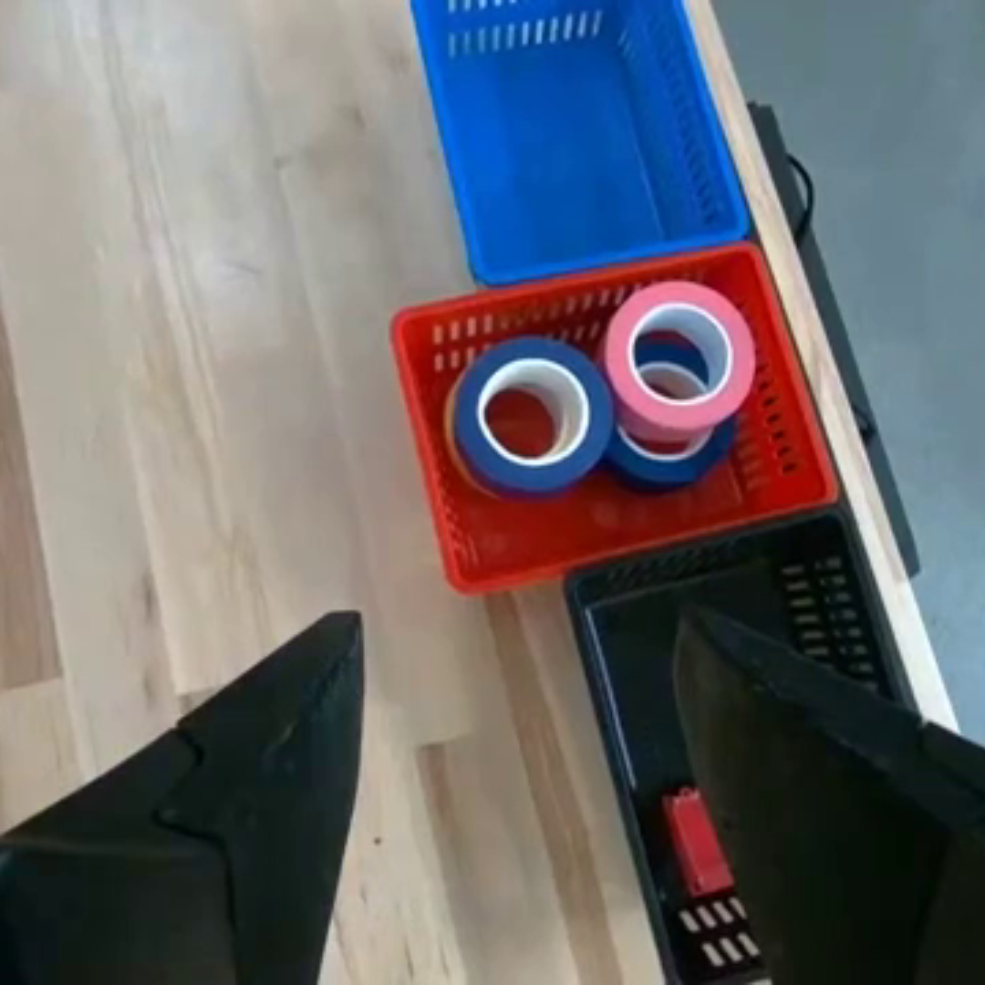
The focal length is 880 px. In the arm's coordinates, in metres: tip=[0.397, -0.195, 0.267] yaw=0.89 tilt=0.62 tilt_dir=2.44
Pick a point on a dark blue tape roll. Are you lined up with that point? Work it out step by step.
Dark blue tape roll: pixel (532, 419)
Where the gripper would land if lowered straight down: (463, 700)
Offset right in the image: about 0.030 m
Offset up in the image: about 0.122 m
Image right, in the arm's axes = (cos(yaw), sin(yaw)) = (cos(0.89), sin(0.89)) = (0.629, 0.777)
Image up, in the arm's axes = (-sin(yaw), cos(yaw)) = (-0.777, 0.629)
Move = offset right * image right + offset up * image up = 0.030 * (0.629, 0.777) + 0.122 * (-0.777, 0.629) = (-0.076, 0.100) m
New position = tip + move = (0.397, -0.195) + (-0.076, 0.100) = (0.321, -0.095) m
Length of the move = sqrt((-0.076)^2 + 0.100^2) = 0.126 m
Lined up (within 0.02 m)? 0.126 >= 0.02, so no
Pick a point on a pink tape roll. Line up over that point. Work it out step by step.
Pink tape roll: pixel (679, 357)
Where the gripper would land if lowered straight down: (463, 700)
Offset right in the image: about 0.091 m
Offset up in the image: about 0.142 m
Image right, in the arm's axes = (cos(yaw), sin(yaw)) = (cos(0.89), sin(0.89)) = (0.629, 0.777)
Image up, in the arm's axes = (-sin(yaw), cos(yaw)) = (-0.777, 0.629)
Move = offset right * image right + offset up * image up = 0.091 * (0.629, 0.777) + 0.142 * (-0.777, 0.629) = (-0.053, 0.160) m
New position = tip + move = (0.397, -0.195) + (-0.053, 0.160) = (0.344, -0.035) m
Length of the move = sqrt((-0.053)^2 + 0.160^2) = 0.169 m
Lined up to begin with (within 0.02 m)? 0.169 >= 0.02, so no
